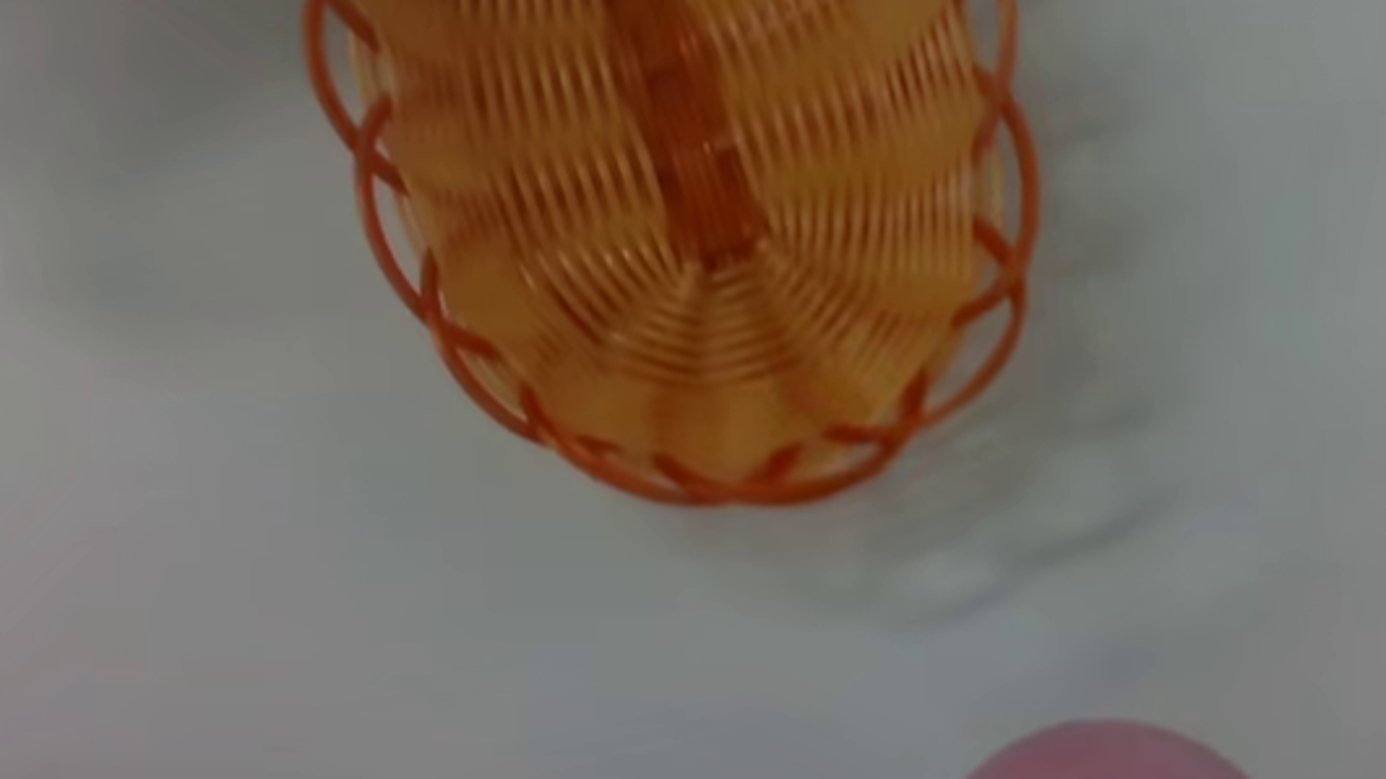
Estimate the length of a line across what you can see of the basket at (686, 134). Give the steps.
True size ≈ 14.0 cm
Opposite edges: (318, 95), (1016, 32)
Size in pixels = √((1016 − 318)² + (95 − 32)²) = 701 px
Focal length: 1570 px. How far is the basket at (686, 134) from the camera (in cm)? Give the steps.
Distance from the camera = focal length × true size ÷ size in pixels = 1570 × 14.0 ÷ 701 = 31.4 cm
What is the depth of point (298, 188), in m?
0.314
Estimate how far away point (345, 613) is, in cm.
29.0
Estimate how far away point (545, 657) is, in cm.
28.9
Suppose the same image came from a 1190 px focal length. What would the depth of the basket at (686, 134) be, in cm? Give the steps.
Distance from the camera = focal length × true size ÷ size in pixels = 1190 × 14.0 ÷ 701 = 23.8 cm
